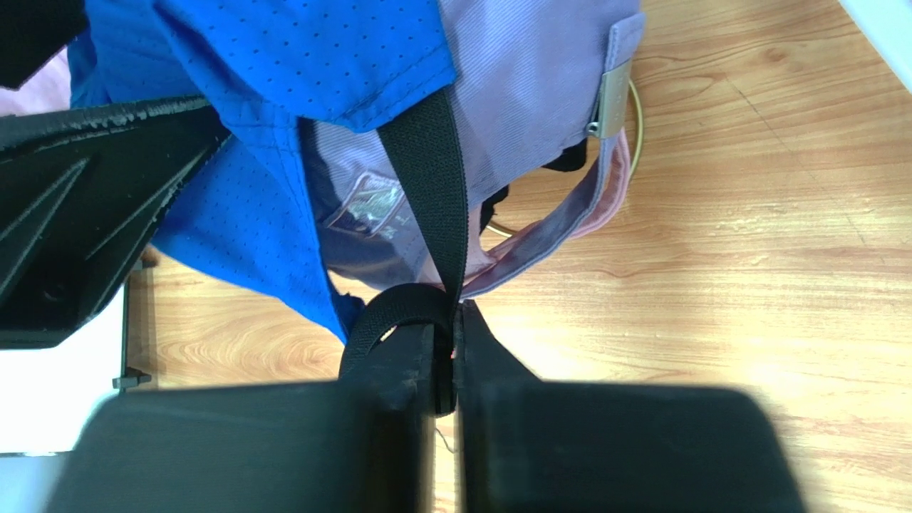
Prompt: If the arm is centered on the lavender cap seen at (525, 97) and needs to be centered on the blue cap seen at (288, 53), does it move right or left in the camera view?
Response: left

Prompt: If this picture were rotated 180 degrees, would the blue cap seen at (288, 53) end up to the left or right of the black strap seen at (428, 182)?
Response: right

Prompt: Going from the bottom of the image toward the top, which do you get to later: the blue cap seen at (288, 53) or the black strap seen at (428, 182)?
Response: the blue cap

